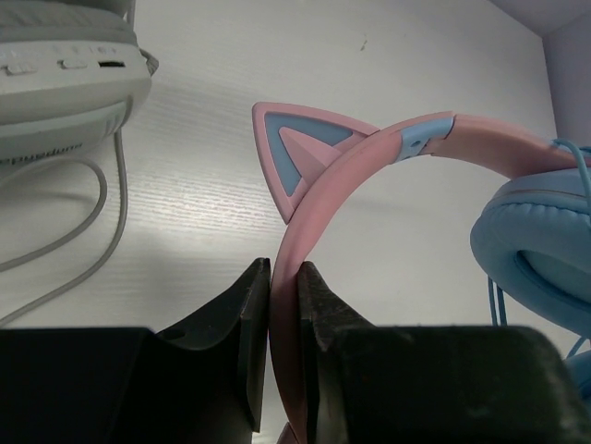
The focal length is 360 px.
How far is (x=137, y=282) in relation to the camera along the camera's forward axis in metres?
0.236

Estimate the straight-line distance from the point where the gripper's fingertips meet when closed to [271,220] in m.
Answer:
0.151

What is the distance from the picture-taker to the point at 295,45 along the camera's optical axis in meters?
0.343

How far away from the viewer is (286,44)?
0.338 metres

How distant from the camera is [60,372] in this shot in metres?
0.031

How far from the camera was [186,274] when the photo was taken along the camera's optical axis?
0.254m

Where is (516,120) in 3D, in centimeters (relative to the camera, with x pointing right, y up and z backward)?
(34.0, 16.5, -55.7)

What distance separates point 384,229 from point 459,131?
0.219 m

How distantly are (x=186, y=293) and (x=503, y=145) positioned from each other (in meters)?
0.209

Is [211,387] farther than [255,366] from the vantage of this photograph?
No

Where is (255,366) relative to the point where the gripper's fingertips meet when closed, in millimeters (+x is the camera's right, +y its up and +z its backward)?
(-6, -21, 53)

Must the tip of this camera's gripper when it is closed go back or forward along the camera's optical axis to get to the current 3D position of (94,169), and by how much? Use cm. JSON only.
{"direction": "forward", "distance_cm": 5.1}

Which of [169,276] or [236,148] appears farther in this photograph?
[236,148]

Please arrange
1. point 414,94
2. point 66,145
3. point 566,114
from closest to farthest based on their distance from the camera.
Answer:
point 66,145 → point 414,94 → point 566,114

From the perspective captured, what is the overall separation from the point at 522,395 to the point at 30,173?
0.262 metres

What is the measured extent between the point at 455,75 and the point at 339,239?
317 mm

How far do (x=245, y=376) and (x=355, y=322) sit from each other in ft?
0.090

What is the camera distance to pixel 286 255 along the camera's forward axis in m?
0.132

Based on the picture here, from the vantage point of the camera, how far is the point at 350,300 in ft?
1.073

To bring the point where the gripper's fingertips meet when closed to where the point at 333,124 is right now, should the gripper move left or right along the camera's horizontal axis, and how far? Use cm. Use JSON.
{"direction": "right", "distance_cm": 2.0}

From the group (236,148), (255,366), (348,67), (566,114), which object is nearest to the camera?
(255,366)

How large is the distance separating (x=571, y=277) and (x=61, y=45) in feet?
0.791

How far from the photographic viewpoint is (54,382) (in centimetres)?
3.1

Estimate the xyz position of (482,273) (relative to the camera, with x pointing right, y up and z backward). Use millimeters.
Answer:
(226, -57, -441)

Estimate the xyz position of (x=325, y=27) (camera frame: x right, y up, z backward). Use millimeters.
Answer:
(28, 205, -368)

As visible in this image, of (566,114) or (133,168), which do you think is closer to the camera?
(133,168)

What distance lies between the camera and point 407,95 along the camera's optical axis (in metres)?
0.422
